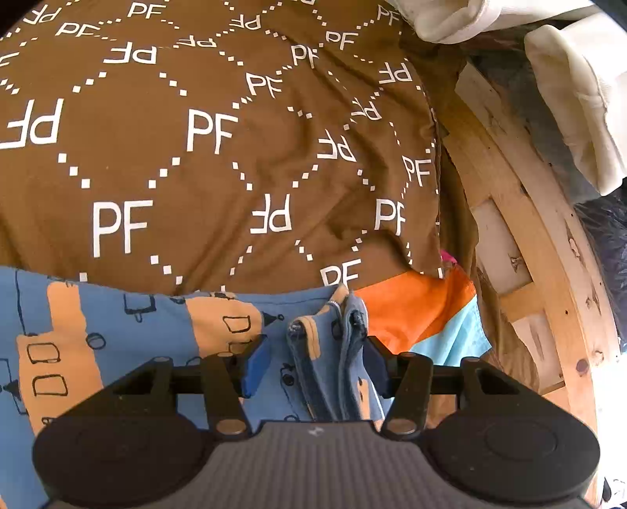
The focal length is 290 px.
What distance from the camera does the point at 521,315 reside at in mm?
370

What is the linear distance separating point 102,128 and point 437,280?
0.276 metres

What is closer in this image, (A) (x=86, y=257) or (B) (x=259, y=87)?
(A) (x=86, y=257)

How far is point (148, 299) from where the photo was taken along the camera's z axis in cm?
12.4

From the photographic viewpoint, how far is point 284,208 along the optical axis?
19.1 centimetres

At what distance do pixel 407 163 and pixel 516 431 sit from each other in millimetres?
236

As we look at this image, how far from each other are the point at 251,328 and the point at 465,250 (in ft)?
0.749

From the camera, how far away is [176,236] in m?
0.141

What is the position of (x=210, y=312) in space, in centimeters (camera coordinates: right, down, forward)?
(-5.5, 2.1, 14.2)

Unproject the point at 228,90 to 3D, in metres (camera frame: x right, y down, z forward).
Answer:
(-0.057, -0.116, 0.156)

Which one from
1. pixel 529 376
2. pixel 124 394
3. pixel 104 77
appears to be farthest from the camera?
pixel 529 376

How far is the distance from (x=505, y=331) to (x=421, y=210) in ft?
0.548

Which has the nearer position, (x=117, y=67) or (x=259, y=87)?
(x=117, y=67)

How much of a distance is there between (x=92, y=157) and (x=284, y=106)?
0.457ft

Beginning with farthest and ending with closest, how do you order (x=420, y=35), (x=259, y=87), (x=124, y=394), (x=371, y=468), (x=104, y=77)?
(x=420, y=35) → (x=259, y=87) → (x=104, y=77) → (x=124, y=394) → (x=371, y=468)

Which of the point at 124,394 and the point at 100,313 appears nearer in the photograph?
the point at 124,394

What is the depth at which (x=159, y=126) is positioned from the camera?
0.123m

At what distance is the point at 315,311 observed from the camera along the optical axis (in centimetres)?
18.1

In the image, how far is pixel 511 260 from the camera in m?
0.380

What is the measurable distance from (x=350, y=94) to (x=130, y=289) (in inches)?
8.82

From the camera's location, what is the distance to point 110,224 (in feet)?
0.369

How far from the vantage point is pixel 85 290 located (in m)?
0.101

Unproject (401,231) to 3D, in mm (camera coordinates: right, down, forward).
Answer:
(64, -30, 213)
